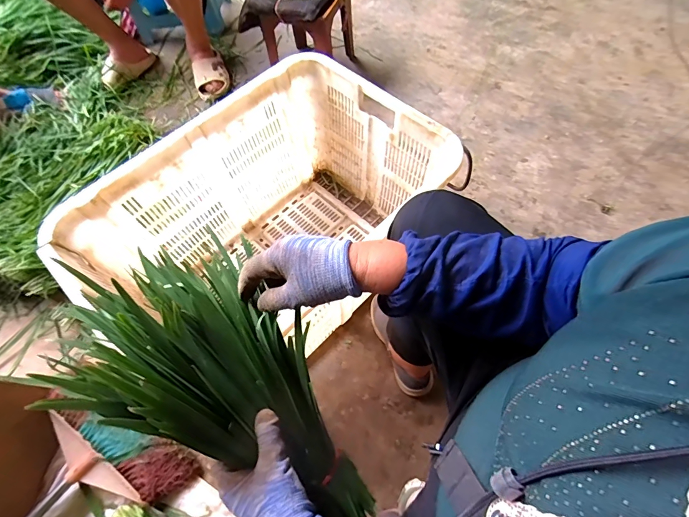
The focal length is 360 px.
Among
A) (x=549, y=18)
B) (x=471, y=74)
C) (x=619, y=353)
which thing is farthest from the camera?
(x=549, y=18)

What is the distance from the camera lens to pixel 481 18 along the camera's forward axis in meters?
1.458

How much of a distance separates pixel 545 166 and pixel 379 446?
3.087 ft

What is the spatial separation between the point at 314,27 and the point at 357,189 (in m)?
0.507

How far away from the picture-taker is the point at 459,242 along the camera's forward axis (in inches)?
14.96

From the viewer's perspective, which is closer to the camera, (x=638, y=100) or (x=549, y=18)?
(x=638, y=100)

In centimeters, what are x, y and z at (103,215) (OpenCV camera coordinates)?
(-47.3, -8.4, 70.9)

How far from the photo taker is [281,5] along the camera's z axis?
3.487ft

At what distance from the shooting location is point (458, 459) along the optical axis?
0.331 metres

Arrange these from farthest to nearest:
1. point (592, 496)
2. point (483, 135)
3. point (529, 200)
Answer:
point (483, 135) > point (529, 200) > point (592, 496)

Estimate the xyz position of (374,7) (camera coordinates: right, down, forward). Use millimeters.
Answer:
(127, -1072, 1543)

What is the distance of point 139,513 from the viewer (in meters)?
0.723

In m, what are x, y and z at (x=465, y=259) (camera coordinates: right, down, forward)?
(0.122, 0.001, 0.366)

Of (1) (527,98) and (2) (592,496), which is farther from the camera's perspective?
(1) (527,98)

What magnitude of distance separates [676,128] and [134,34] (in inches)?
78.91

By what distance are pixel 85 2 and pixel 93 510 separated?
1.462 m

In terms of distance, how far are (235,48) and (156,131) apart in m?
0.497

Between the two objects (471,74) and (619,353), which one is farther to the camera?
(471,74)

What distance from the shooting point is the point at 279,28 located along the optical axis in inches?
55.99

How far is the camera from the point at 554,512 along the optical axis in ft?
0.675

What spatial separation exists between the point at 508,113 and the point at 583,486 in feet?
4.134

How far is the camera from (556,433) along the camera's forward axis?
0.756 ft

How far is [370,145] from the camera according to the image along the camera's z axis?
88.9 cm
